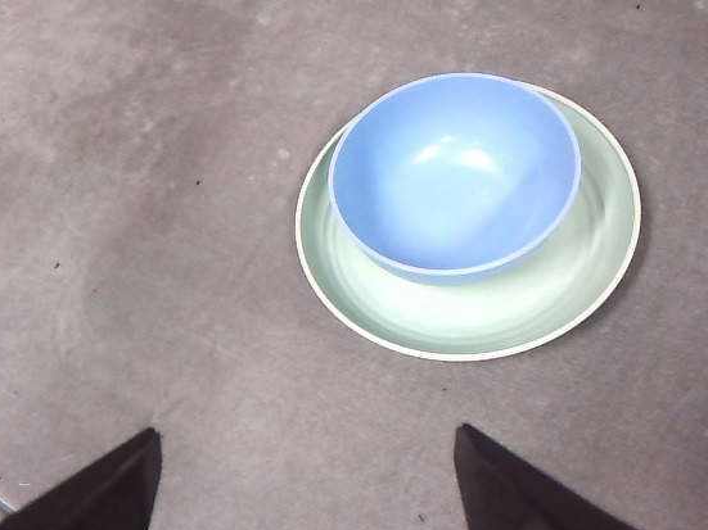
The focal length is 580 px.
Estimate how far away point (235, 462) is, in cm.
34.0
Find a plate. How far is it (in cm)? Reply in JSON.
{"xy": [490, 309], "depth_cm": 33.9}
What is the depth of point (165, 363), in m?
0.378
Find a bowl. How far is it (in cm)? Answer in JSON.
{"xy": [454, 173], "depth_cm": 38.5}
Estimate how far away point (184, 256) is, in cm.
41.1
